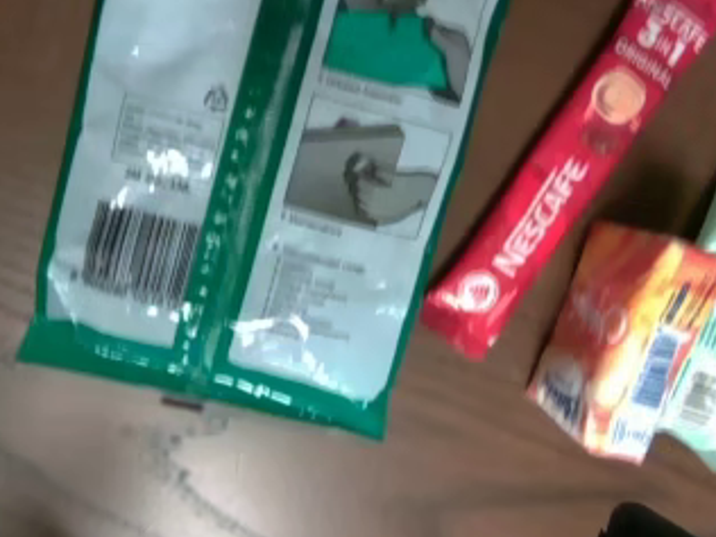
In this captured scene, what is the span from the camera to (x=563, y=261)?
0.947ft

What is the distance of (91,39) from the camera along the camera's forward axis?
0.24 meters

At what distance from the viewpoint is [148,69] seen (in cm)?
24.0

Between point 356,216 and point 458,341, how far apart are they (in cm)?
6.5

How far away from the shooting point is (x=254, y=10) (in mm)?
240

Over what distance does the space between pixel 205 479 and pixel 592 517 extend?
0.16m

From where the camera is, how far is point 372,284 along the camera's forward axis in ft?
0.86

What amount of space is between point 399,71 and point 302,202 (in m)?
0.05

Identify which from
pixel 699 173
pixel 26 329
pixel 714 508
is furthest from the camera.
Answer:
pixel 714 508

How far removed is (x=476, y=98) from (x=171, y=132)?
0.347 ft

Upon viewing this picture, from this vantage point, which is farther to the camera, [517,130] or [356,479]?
[356,479]

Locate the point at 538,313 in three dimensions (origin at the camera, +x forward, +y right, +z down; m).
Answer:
(0.292, 0.069, 0.018)

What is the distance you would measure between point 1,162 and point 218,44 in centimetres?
8.8

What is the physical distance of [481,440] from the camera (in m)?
0.30

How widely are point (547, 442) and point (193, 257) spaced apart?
0.16 meters

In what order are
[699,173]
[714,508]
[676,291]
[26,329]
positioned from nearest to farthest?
[676,291], [26,329], [699,173], [714,508]

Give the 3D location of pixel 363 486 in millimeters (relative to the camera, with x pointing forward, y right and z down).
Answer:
(298, 2, 88)

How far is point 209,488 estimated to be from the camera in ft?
0.94

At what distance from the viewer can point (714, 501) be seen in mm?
323

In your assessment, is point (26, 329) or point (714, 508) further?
point (714, 508)

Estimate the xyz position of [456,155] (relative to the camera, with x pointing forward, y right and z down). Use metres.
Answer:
(0.260, 0.033, -0.039)

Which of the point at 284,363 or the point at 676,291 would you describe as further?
the point at 284,363

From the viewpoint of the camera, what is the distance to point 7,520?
27.9cm
